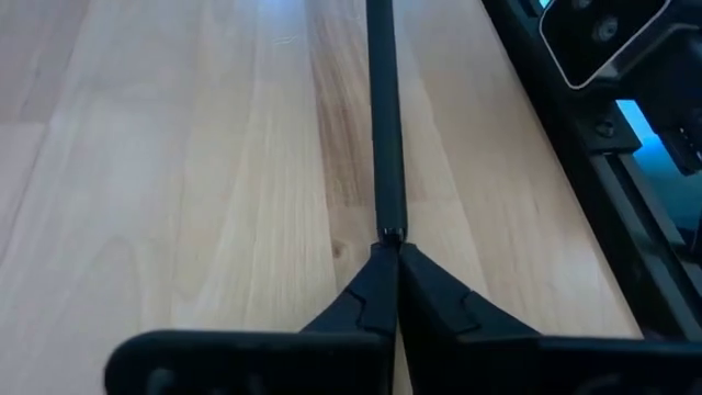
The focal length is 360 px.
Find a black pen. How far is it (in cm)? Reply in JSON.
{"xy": [381, 110], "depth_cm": 13.6}
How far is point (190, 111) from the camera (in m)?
0.14
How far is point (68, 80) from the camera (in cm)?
13.7
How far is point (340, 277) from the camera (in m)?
0.11
